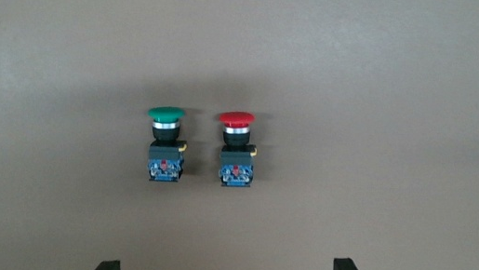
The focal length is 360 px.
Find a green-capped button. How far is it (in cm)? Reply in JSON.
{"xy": [166, 114], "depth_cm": 37.6}
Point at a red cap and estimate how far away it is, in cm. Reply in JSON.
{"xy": [235, 119], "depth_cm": 37.7}
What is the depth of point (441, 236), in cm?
42.6
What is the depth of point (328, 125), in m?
0.404
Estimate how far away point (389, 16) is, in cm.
37.8
